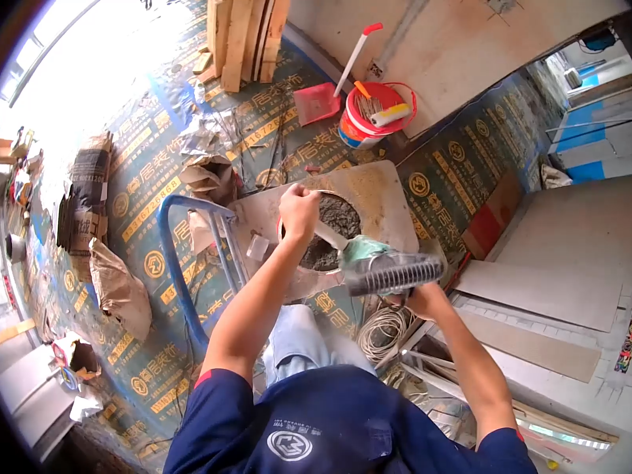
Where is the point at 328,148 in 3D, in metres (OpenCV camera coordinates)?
(0.067, -0.536, 1.397)

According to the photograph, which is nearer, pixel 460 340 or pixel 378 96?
pixel 460 340

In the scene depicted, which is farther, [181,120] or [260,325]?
[181,120]

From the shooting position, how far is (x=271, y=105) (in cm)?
136.3

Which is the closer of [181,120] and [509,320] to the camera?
[509,320]

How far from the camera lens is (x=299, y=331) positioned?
26.65 inches

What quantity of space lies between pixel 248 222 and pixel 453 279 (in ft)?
4.324

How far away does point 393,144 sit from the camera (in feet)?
4.545

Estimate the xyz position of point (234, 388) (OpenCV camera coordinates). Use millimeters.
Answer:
(-108, 189, 251)

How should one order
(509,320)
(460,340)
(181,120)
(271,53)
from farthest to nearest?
1. (181,120)
2. (271,53)
3. (509,320)
4. (460,340)

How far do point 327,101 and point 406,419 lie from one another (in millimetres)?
1594

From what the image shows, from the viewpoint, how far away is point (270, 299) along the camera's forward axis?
37.8 cm

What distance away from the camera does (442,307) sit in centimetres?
39.0

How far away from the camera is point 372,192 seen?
1.235m

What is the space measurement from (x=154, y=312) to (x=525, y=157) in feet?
10.982

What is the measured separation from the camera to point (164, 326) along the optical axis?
125.0 cm

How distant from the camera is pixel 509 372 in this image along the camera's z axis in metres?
0.698

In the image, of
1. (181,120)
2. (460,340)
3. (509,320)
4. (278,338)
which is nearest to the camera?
(460,340)

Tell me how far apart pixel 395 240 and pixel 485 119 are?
156.5 centimetres

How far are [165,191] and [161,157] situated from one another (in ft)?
0.782

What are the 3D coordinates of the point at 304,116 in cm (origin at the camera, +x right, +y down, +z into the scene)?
(-8.8, -73.8, 137.0)

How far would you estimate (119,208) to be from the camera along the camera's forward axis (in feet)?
3.878

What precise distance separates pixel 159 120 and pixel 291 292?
1455mm
